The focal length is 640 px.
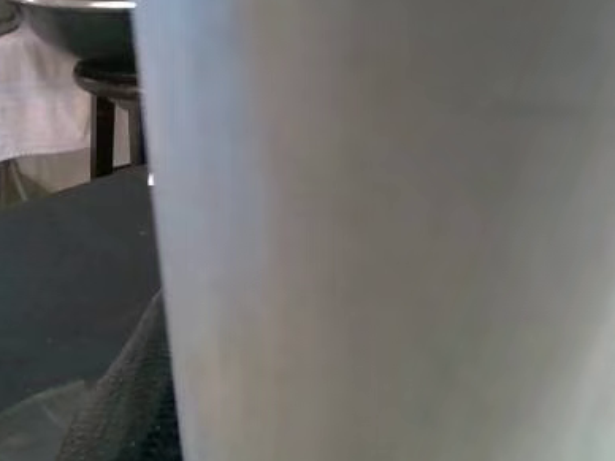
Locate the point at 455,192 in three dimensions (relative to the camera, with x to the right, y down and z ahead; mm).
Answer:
(11, -3, 46)

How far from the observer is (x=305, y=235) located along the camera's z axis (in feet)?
0.163

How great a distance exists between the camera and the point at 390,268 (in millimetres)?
49

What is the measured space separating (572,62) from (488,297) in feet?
0.060

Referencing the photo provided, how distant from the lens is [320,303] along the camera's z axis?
5.2 centimetres

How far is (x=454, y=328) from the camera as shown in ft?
0.167

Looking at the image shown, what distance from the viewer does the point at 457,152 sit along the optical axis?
45 millimetres

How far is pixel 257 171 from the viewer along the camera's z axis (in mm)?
49

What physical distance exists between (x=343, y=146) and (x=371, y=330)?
16 millimetres

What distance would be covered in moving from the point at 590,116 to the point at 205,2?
0.092 feet

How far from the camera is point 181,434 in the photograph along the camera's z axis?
0.064m

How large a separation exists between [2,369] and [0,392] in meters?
0.014

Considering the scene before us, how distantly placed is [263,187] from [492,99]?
18mm

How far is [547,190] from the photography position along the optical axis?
0.045m

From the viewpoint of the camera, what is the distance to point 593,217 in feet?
0.153

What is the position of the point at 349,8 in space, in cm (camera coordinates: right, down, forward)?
(0.3, -1.5, 4.2)

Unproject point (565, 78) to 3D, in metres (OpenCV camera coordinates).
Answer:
(0.017, -0.010, 0.042)

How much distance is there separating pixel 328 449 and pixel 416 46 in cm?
3.7
